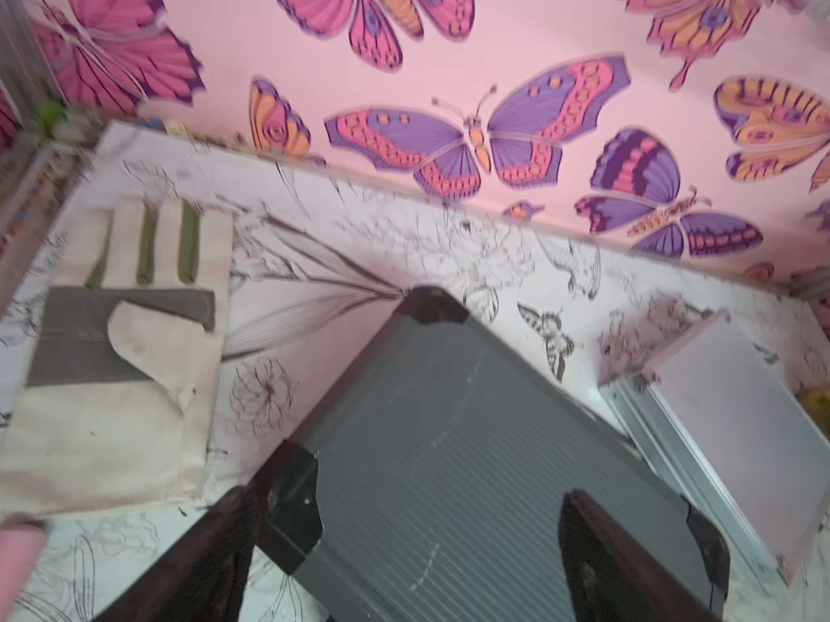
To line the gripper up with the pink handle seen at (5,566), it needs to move 24.9 centimetres to the left.
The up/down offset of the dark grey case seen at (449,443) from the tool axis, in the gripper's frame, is 12.2 centimetres down.
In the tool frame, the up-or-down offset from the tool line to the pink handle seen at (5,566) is 15.8 centimetres down.
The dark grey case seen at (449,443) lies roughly 18.4 centimetres from the fingertips.
